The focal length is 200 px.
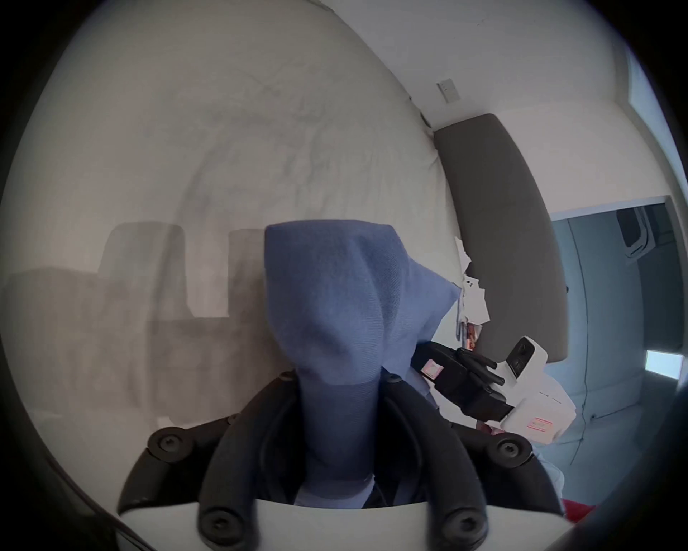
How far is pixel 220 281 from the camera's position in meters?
0.101

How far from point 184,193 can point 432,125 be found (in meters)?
1.585

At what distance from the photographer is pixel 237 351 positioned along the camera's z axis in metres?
0.103

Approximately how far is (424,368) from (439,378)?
0.067ft

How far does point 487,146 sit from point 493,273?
77.1 cm

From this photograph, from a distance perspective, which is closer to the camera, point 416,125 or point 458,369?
point 458,369

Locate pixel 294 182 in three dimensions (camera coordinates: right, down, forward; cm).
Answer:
(-4.1, -7.6, 15.1)

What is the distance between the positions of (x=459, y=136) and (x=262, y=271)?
4.816ft

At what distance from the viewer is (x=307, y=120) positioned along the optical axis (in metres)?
0.172

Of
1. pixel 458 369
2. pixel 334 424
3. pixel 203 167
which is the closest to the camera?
pixel 334 424

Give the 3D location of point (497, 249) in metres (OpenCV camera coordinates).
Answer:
(0.713, -0.126, 0.774)

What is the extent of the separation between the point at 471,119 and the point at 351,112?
4.377 feet

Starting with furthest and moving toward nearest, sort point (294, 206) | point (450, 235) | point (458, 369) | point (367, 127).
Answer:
point (450, 235) → point (367, 127) → point (458, 369) → point (294, 206)

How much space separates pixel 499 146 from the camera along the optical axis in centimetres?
79.3

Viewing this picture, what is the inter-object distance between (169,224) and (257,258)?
5.8 cm

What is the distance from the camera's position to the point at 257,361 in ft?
0.363

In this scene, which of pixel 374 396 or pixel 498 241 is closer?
pixel 374 396

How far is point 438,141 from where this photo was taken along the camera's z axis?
107.9 centimetres

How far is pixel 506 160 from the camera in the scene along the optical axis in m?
0.765

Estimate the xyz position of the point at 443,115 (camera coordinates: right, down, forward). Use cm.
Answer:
(67.2, -109.0, 98.9)

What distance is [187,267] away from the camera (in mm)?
87

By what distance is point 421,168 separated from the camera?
520 mm
